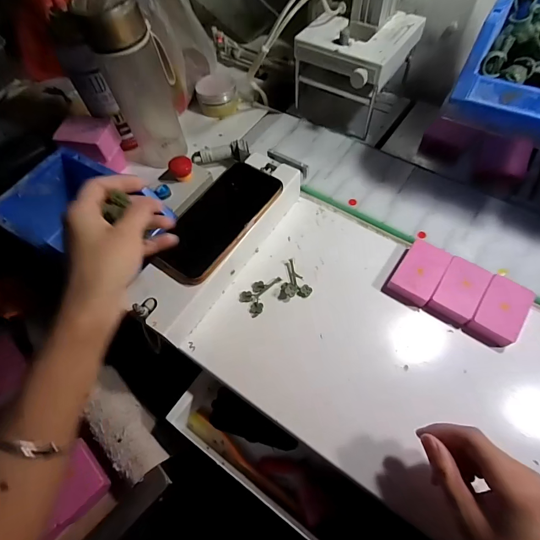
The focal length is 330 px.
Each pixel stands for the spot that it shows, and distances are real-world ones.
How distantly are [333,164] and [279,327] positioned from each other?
246 millimetres

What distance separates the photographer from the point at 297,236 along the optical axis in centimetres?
41.9

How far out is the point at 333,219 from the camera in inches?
16.87

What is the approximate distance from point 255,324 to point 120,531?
0.258 metres

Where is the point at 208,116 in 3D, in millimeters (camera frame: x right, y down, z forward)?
(-102, -254, 557)

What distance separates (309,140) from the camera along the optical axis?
1.598 ft

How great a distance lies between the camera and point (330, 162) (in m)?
0.463

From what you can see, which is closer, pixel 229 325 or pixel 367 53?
pixel 229 325

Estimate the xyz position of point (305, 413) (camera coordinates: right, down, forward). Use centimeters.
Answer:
(3.5, 14.2, 31.7)

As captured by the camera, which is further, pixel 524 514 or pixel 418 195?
pixel 418 195

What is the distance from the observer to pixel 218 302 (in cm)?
37.9

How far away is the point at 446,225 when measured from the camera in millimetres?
403

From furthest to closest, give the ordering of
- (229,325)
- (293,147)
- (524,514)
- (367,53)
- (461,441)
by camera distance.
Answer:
(293,147) → (367,53) → (229,325) → (461,441) → (524,514)

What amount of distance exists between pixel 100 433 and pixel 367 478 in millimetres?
298

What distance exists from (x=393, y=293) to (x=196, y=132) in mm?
401

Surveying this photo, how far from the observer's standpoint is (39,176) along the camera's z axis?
39.1 cm

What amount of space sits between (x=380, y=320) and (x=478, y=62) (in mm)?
265

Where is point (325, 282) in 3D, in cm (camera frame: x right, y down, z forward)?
(6.5, 1.5, 38.4)

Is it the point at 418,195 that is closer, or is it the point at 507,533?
the point at 507,533

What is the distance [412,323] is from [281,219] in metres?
0.204

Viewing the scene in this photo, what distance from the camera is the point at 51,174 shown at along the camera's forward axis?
40.1cm

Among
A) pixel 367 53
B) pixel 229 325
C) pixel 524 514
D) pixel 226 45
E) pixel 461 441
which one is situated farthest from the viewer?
pixel 226 45

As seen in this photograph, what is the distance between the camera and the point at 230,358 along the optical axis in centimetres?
34.9
